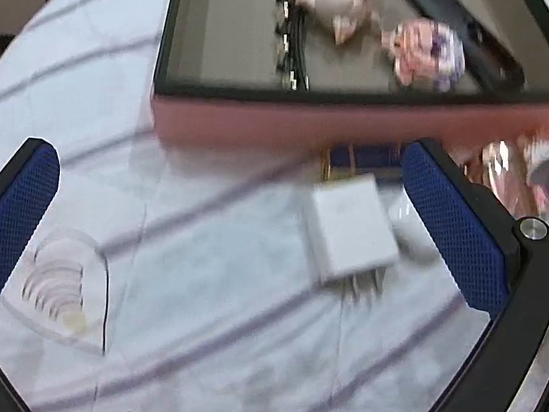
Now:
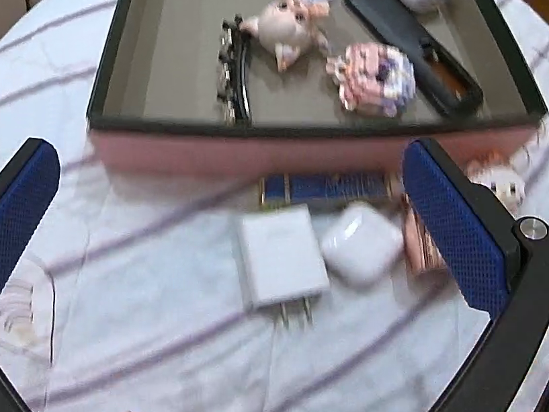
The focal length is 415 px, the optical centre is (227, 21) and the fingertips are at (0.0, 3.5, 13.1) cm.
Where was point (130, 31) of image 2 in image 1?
[184, 2]
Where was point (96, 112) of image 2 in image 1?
[161, 76]
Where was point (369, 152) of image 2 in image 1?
[431, 121]
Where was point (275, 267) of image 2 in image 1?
[342, 240]
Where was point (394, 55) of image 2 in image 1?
[445, 32]
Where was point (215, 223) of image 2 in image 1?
[279, 197]
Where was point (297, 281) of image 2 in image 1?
[367, 253]
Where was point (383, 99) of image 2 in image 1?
[438, 73]
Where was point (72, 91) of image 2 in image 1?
[123, 62]
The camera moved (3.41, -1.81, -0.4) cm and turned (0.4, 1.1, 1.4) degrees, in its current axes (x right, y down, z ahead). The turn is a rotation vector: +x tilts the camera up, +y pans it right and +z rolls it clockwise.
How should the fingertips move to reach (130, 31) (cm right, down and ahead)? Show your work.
Match in image 1: (184, 2)
Lens distortion: small
Without the rotation = (184, 2) rotated by (-0.4, -1.1, -1.4) degrees = (176, 6)
Parallax in x = 176 - 130 = 46 px
Pixels from centre = 176 - 227 = -51 px
Depth = (focal length · move right - pixels from centre · move ahead) / parallax = (415 · 3.41 - (-51) · (-0.4)) / 46 = (1415.15 - 20.4) / 46 = 1394.75 / 46 = 30.3 cm
Right of the camera = (x - centre x) · depth / focal length = (130 - 227) · 30.3 / 415 = -7.1 cm
Down from the camera = (y - centre y) · depth / focal length = (31 - 21) · 30.3 / 415 = 0.7 cm
Offset = (right, down, depth) - fingertips = (-7.1, 0.7, 30.3) - (0.0, 3.5, 13.1) = (-7.1, -2.8, 17.2) cm
Would closing now pinch that exact spot? no
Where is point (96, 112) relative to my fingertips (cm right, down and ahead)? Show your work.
Match in image 1: (161, 76)
Lens distortion: too large to triangulate
Estimated depth ≈ 21.2 cm
Right of the camera ≈ -7.1 cm
Down from the camera ≈ 4.9 cm
Offset = (right, down, depth) - fingertips = (-7.1, 4.9, 21.2) - (0.0, 3.5, 13.1) = (-7.1, 1.4, 8.1) cm
Would closing now pinch that exact spot? no
